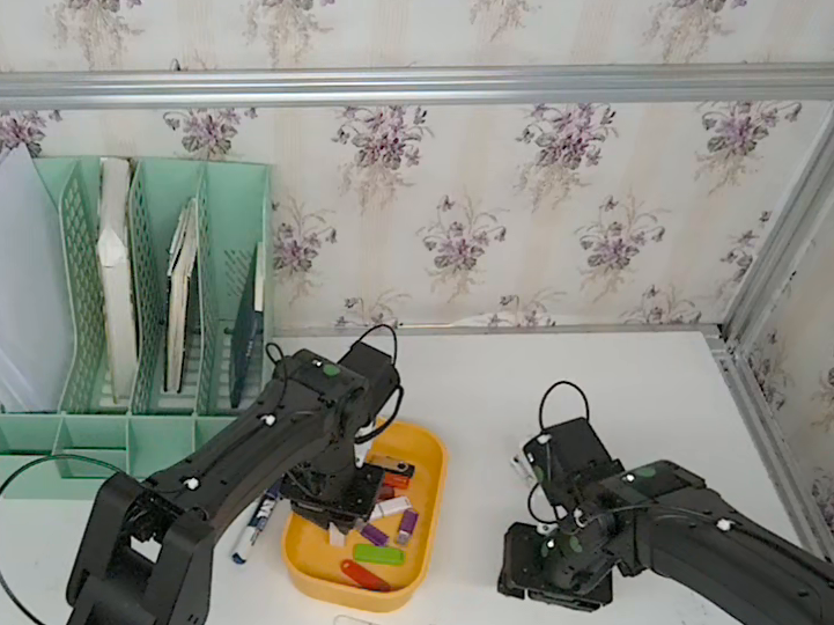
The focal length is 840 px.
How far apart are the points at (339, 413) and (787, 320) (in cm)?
78.3
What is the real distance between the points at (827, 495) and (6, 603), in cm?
102.4
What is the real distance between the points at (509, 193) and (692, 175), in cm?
23.4
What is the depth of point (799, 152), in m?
1.057
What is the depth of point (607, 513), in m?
0.656
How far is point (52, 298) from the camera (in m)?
1.089
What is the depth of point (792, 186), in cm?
109.4
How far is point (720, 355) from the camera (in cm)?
124.4
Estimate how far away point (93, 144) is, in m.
1.044
